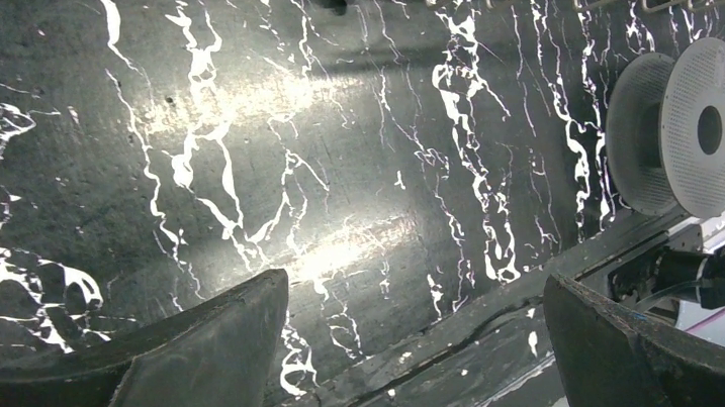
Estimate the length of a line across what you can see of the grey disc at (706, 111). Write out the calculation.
Physical size ≈ 19.5 cm
Endpoints: (706, 38), (706, 217)
Apparent size = 217 - 38 = 179 px
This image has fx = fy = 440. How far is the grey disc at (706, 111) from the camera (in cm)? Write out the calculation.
Distance from the camera = focal length × physical size / apparent size = 440 × 19.5 / 179 = 47.9 cm
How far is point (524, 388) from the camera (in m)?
0.456
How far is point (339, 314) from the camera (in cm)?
34.6
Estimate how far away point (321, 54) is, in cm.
32.2
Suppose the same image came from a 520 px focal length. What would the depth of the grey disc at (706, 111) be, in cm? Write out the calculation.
Distance from the camera = focal length × physical size / apparent size = 520 × 19.5 / 179 = 56.6 cm
